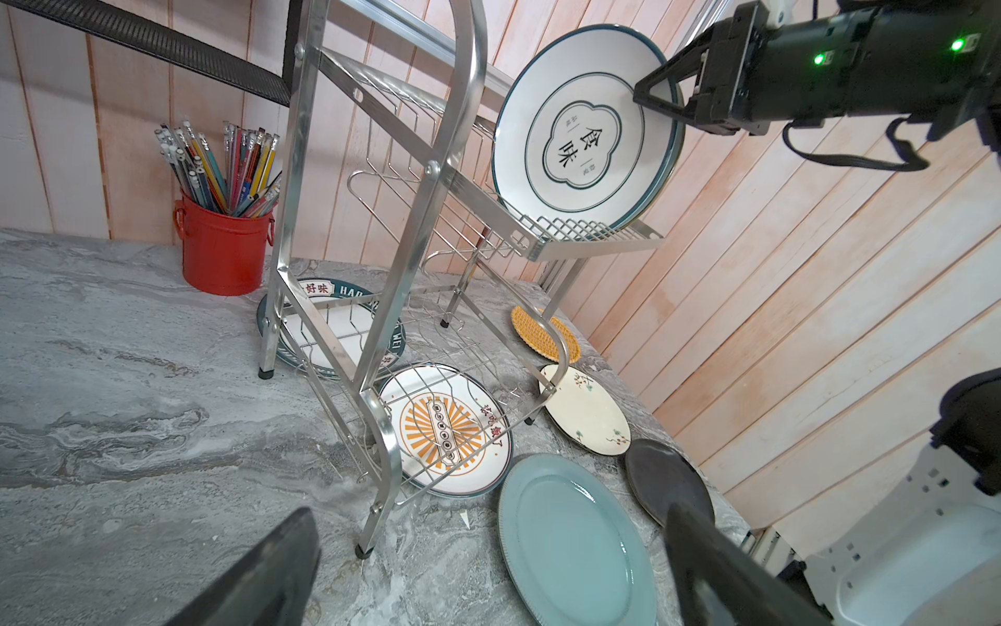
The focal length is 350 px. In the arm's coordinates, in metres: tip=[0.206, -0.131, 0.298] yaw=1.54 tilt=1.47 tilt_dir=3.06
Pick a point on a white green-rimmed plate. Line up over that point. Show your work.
White green-rimmed plate: at (585, 129)
Where the gripper would land: below the picture
Offset right in the picture ≈ 0.081 m
Offset up in the picture ≈ 0.375 m
Picture right, in the arm's axes = (cos(yaw), sin(yaw)) = (cos(1.54), sin(1.54)) = (0.031, 1.000)
Picture up, in the arm's axes = (-sin(yaw), cos(yaw)) = (-1.000, 0.031)
Move = offset right × picture right + offset up × picture up = 0.081 × (0.031, 1.000) + 0.375 × (-1.000, 0.031) = (-0.372, 0.093) m
New position = tip + move = (0.206, -0.131) + (-0.372, 0.093) = (-0.166, -0.038) m
Length of the move = √((-0.372)² + 0.093²) = 0.383 m
Lined up already (within 0.02 m)? 0.383 ≥ 0.02, so no
